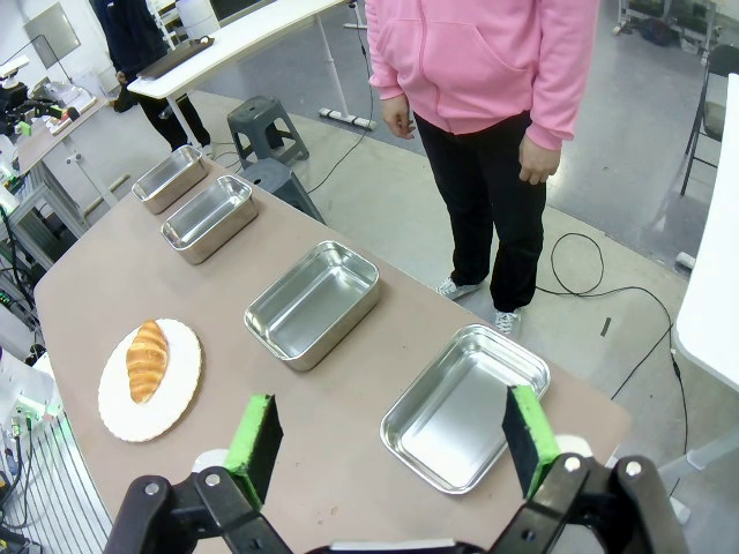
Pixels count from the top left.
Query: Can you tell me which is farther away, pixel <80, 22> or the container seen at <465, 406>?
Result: Pixel <80, 22>
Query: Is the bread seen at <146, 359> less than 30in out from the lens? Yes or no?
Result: Yes
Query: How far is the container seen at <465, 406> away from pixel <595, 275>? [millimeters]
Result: 1338mm
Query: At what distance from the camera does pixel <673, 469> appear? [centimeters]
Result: 75.2cm
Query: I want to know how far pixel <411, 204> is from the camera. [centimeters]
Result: 204.0cm
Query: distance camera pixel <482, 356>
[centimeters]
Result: 50.4cm
